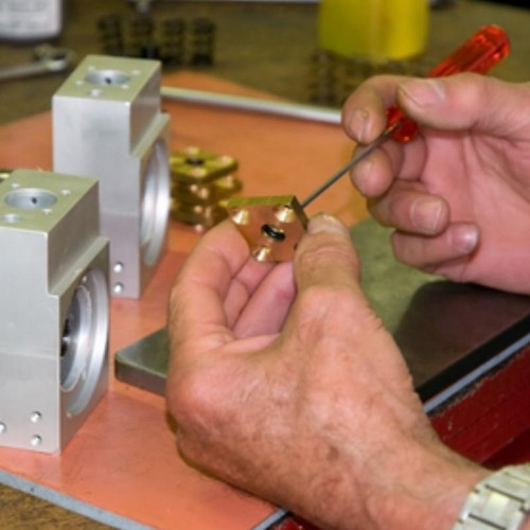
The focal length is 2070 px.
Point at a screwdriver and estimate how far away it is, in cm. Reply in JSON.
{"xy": [455, 63], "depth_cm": 90.8}
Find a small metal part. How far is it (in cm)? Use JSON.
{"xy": [120, 157], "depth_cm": 84.2}
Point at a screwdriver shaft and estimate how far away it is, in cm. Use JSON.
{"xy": [350, 165], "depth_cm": 86.4}
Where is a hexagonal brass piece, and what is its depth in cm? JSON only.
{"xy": [269, 225], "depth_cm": 77.8}
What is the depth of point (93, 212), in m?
0.765
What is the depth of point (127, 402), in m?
0.786
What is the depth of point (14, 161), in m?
0.991
